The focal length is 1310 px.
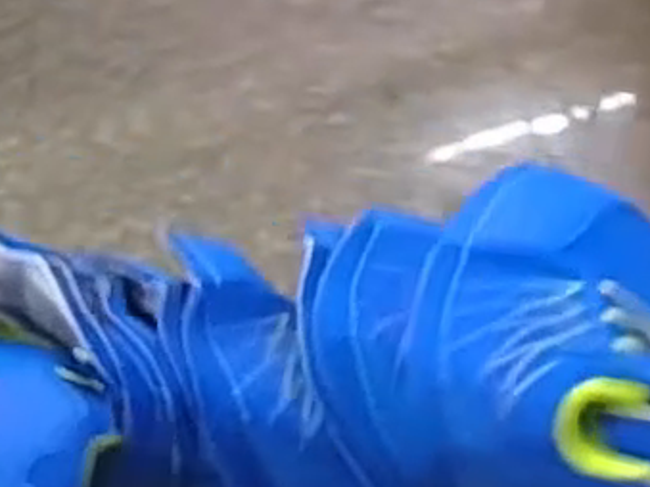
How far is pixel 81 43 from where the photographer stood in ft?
4.883

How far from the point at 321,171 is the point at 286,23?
190 mm

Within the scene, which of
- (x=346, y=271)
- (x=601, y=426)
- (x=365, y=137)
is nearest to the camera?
(x=601, y=426)

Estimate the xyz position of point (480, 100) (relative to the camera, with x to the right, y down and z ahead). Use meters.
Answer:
(0.182, -0.166, 1.545)

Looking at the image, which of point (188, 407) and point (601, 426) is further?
point (188, 407)

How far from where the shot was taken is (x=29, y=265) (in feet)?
1.753

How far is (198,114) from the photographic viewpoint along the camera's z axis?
1.503 m

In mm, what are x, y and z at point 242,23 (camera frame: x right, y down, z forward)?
(-95, -253, 1528)

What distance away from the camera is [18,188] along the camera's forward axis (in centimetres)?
148.8

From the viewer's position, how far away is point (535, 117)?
152.5cm

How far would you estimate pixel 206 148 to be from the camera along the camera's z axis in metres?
1.495

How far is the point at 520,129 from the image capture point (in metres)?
1.502

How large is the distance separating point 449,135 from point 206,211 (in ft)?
0.976

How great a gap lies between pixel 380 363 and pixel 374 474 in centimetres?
5.2

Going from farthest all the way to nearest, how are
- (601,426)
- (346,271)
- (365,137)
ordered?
(365,137)
(346,271)
(601,426)

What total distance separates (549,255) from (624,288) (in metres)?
0.034

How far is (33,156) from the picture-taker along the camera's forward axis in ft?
4.887

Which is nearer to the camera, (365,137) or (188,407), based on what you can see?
(188,407)

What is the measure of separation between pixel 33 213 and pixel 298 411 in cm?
98.8

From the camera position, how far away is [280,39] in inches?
60.53

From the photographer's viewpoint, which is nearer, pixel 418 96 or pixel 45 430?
pixel 45 430

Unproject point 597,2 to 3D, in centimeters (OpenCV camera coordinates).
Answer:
(32.7, -28.8, 159.3)

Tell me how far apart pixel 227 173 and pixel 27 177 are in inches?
8.94
